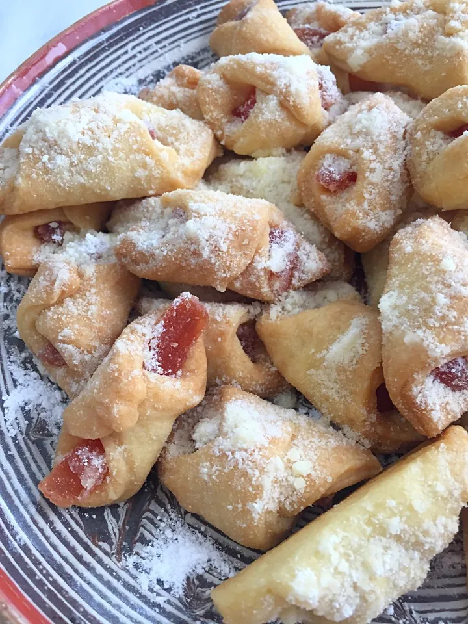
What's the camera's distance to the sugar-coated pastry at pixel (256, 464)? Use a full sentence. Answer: The z-distance from the camera to the sugar-coated pastry at pixel (256, 464) is 22.9 centimetres.
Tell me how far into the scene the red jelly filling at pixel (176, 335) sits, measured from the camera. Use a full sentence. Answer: Along the camera's viewing axis, the red jelly filling at pixel (176, 335) is 23.9 centimetres out.
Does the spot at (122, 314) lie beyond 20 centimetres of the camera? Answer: Yes
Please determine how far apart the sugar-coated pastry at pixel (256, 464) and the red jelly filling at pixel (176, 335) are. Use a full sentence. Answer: The segment joining the sugar-coated pastry at pixel (256, 464) and the red jelly filling at pixel (176, 335) has a length of 4.1 centimetres.
